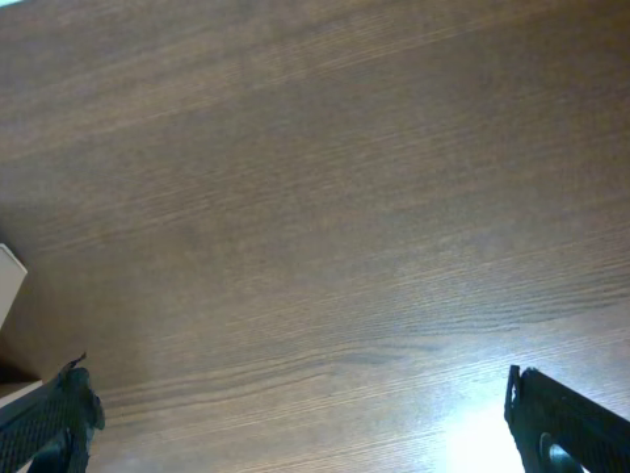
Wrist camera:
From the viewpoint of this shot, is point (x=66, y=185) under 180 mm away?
No.
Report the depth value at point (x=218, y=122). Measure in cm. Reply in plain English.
The distance from the camera to point (x=218, y=122) is 40.2 cm.
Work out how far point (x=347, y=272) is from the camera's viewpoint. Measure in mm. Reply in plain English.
The depth of point (x=347, y=272) is 397 mm.
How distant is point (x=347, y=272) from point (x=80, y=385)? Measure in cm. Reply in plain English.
The Euclidean distance from point (x=80, y=385) to point (x=347, y=272) measures 31.8 cm.
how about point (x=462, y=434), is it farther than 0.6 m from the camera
No.
